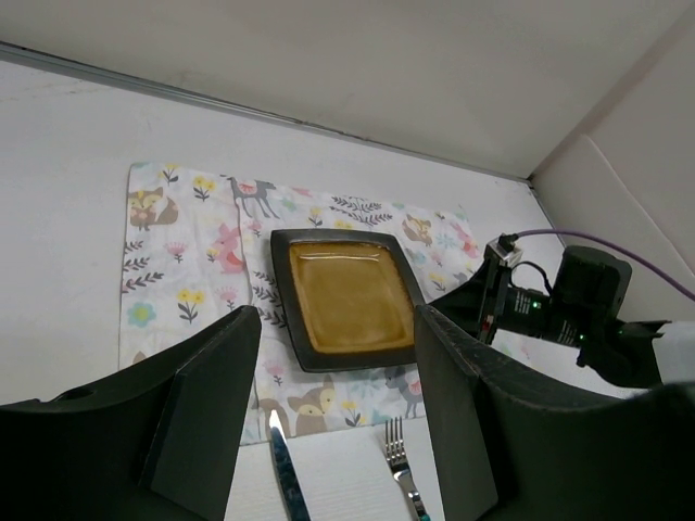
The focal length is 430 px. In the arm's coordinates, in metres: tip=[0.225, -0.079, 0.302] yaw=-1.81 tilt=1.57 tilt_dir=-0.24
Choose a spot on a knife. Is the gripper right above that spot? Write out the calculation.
Knife: at (295, 505)
Going straight down, the gripper lands at: (197, 484)
Gap right in the picture ≈ 0.089 m
Gap up in the picture ≈ -0.010 m
Picture right, in the arm's axes = (cos(yaw), sin(yaw)) = (cos(-1.81), sin(-1.81)) = (-0.237, -0.972)
Picture up, in the arm's axes = (-sin(yaw), cos(yaw)) = (0.972, -0.237)
Move = gap right · picture right + gap up · picture up = 0.089 · (-0.237, -0.972) + (-0.010) · (0.972, -0.237) = (-0.031, -0.084) m
Goal = tip + move = (0.225, -0.079) + (-0.031, -0.084) = (0.194, -0.163) m
Distance to move = √((-0.031)² + (-0.084)²) = 0.090 m
Lined up (within 0.02 m)? 0.090 ≥ 0.02, so no
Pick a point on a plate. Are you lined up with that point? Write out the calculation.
Plate: at (351, 295)
Going straight down, the gripper lands at: (197, 484)
Gap right in the picture ≈ 0.145 m
Gap up in the picture ≈ 0.234 m
Picture right, in the arm's axes = (cos(yaw), sin(yaw)) = (cos(-1.81), sin(-1.81)) = (-0.237, -0.972)
Picture up, in the arm's axes = (-sin(yaw), cos(yaw)) = (0.972, -0.237)
Move = gap right · picture right + gap up · picture up = 0.145 · (-0.237, -0.972) + 0.234 · (0.972, -0.237) = (0.193, -0.196) m
Goal = tip + move = (0.225, -0.079) + (0.193, -0.196) = (0.418, -0.275) m
Distance to move = √(0.193² + (-0.196)²) = 0.275 m
Lined up (within 0.02 m)? 0.275 ≥ 0.02, so no
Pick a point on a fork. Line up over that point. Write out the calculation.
Fork: at (396, 458)
Going straight down, the gripper lands at: (197, 484)
Gap right in the picture ≈ 0.201 m
Gap up in the picture ≈ 0.043 m
Picture right, in the arm's axes = (cos(yaw), sin(yaw)) = (cos(-1.81), sin(-1.81)) = (-0.237, -0.972)
Picture up, in the arm's axes = (-sin(yaw), cos(yaw)) = (0.972, -0.237)
Move = gap right · picture right + gap up · picture up = 0.201 · (-0.237, -0.972) + 0.043 · (0.972, -0.237) = (-0.006, -0.206) m
Goal = tip + move = (0.225, -0.079) + (-0.006, -0.206) = (0.219, -0.285) m
Distance to move = √((-0.006)² + (-0.206)²) = 0.206 m
Lined up before moving (within 0.02 m)? 0.206 ≥ 0.02, so no
